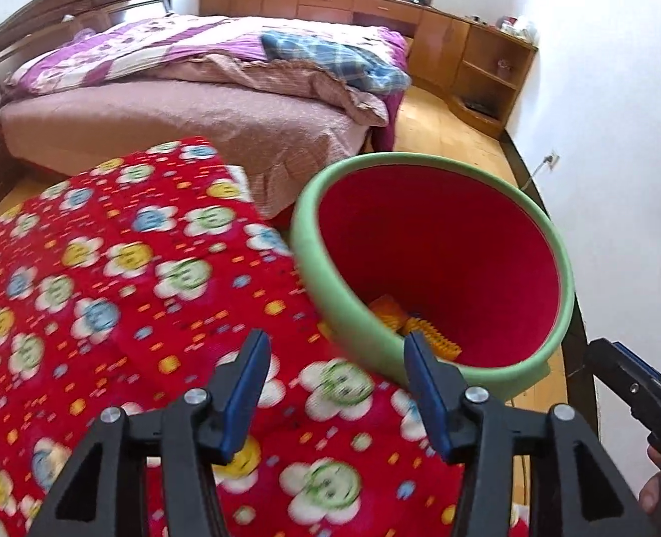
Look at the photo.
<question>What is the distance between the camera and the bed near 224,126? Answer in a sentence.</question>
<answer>From the lens, the bed near 224,126 is about 60.6 centimeters away.</answer>
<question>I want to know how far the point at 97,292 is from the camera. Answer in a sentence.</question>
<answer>In camera coordinates, the point at 97,292 has a depth of 17.5 centimeters.</answer>
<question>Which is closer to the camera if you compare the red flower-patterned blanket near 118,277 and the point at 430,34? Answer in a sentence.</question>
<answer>Looking at the red flower-patterned blanket near 118,277 and the point at 430,34, the camera sits closer to the red flower-patterned blanket near 118,277.</answer>
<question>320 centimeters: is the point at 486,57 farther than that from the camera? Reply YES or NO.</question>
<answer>NO.</answer>
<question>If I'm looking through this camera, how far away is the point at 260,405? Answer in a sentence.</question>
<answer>The estimated depth of the point at 260,405 from the camera is 14.7 centimeters.</answer>
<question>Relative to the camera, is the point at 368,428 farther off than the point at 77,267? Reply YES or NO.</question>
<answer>NO.</answer>
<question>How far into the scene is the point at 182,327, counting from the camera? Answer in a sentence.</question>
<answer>The point at 182,327 is at a depth of 17.1 centimeters.</answer>
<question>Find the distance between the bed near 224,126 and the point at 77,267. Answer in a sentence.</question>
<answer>The segment joining the bed near 224,126 and the point at 77,267 has a length of 52.7 centimeters.</answer>
